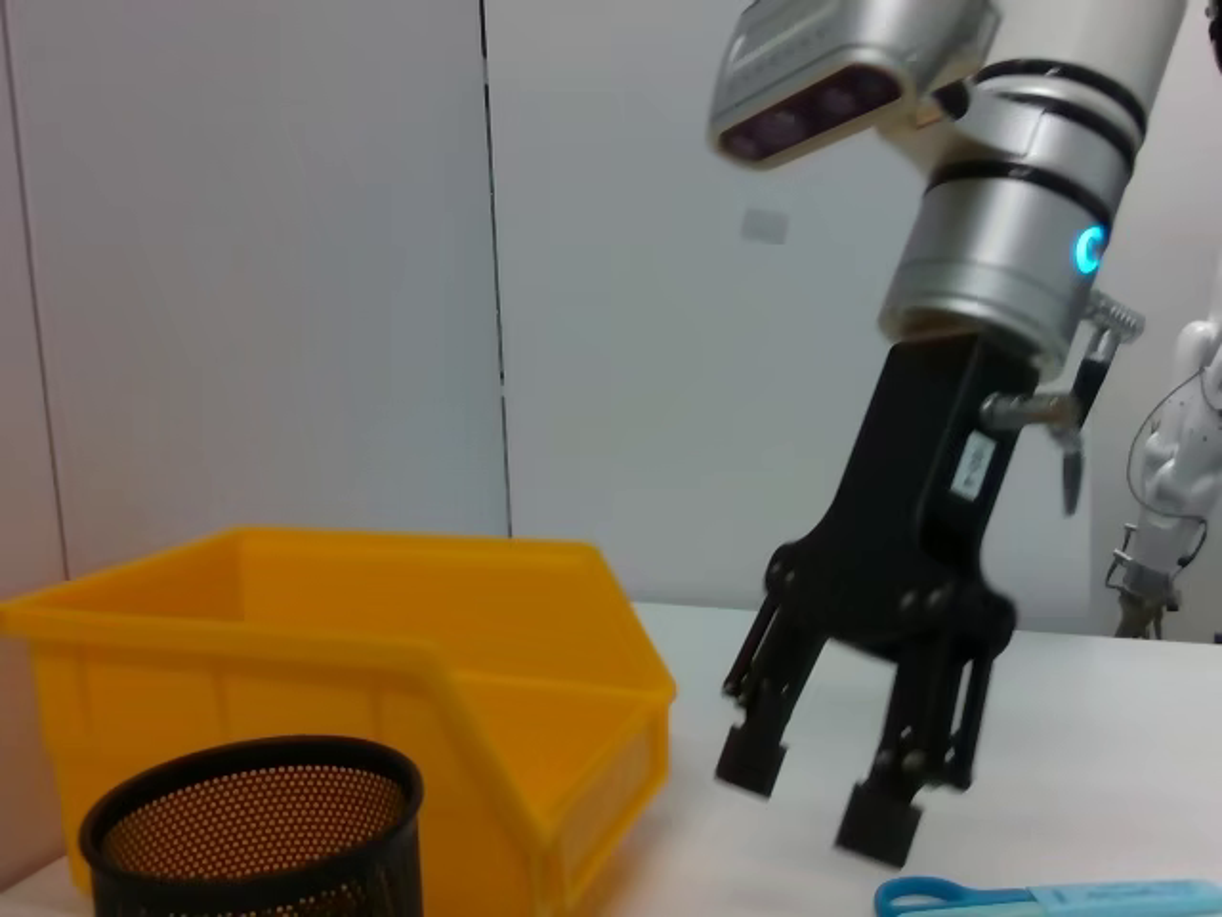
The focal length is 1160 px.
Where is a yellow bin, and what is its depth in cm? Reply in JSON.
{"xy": [489, 658], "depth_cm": 50.5}
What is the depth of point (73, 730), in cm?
42.8
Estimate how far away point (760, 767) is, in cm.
39.0
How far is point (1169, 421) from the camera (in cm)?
184.8
